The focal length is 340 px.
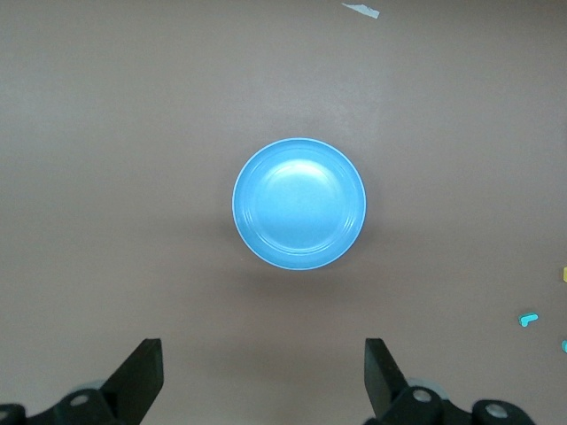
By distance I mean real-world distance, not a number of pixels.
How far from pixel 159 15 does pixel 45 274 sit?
0.463 meters

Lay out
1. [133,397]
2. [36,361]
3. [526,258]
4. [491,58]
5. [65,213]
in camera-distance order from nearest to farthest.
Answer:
[133,397], [491,58], [526,258], [65,213], [36,361]

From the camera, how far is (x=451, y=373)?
559mm

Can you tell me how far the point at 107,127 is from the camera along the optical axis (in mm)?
535

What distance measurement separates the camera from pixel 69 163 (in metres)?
0.548

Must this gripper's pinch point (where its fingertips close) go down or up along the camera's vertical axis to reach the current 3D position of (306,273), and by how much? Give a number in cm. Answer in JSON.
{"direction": "down", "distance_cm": 2.8}

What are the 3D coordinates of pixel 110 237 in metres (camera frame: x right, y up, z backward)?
(-0.290, -0.035, -0.563)

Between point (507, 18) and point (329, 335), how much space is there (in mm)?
534

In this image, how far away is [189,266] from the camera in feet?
1.839

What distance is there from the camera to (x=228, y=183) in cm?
53.5

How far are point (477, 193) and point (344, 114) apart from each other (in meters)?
0.232

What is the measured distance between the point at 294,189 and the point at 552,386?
524mm

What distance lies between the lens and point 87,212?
0.559 metres

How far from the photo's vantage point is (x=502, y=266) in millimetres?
525

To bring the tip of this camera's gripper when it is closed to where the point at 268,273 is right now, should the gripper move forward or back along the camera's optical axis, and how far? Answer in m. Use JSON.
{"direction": "forward", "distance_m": 0.389}

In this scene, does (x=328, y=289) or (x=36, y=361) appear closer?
(x=328, y=289)

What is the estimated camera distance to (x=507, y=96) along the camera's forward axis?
48.8 centimetres

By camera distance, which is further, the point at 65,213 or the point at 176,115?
the point at 65,213

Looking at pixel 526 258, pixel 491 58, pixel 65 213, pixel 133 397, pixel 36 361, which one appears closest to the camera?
pixel 133 397

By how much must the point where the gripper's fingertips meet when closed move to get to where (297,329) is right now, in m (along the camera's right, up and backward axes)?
(0.028, -0.125, -0.400)

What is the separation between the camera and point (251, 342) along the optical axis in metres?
0.574

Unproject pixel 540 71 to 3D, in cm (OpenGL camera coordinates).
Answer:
(35.8, 20.4, -47.9)

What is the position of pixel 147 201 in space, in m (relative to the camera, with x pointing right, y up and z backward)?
(-0.222, 0.024, -0.549)

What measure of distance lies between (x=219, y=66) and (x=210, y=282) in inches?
13.20

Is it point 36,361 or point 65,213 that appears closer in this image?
point 65,213

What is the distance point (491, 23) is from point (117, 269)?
0.679m

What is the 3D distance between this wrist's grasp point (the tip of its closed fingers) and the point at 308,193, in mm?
377
